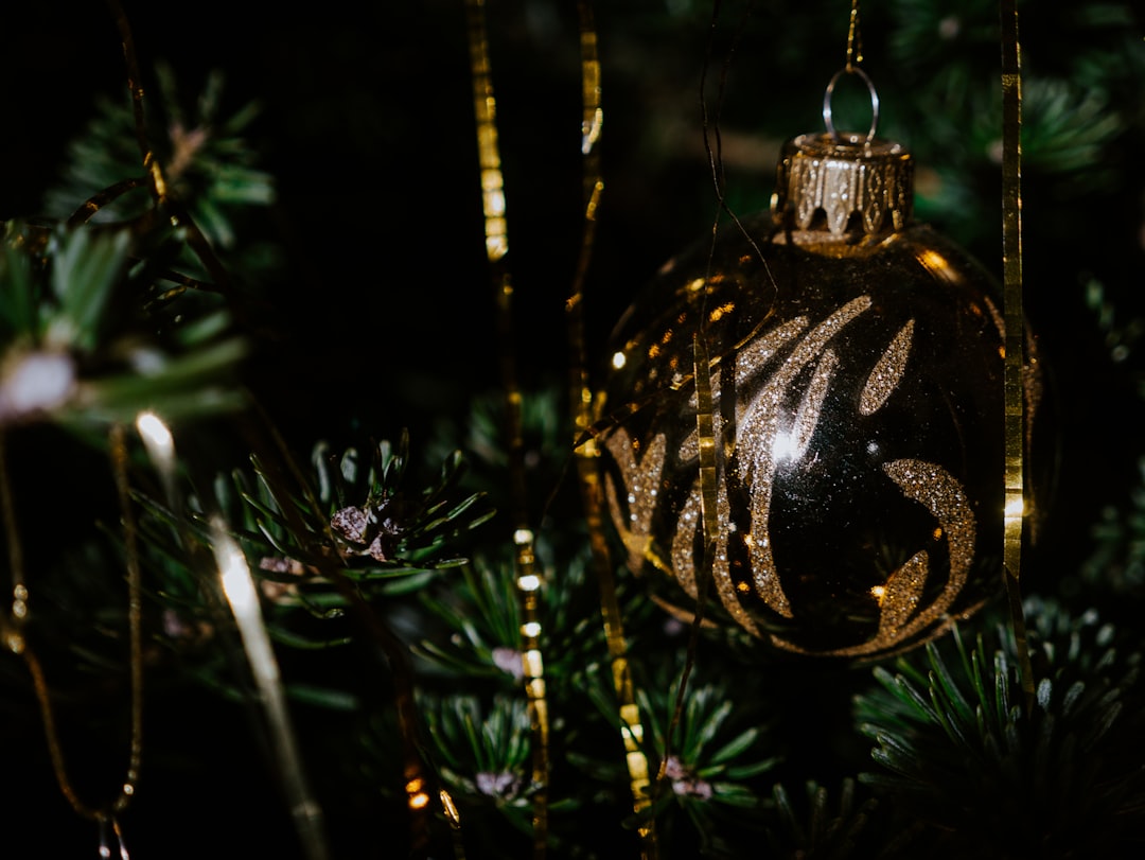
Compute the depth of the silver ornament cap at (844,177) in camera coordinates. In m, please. About 0.20 m
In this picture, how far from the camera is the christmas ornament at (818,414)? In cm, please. About 19 cm
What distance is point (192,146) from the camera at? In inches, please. About 10 in
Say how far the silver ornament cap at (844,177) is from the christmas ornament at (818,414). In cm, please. About 4 cm
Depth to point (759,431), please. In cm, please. About 19 cm
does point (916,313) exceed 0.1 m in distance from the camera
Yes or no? Yes
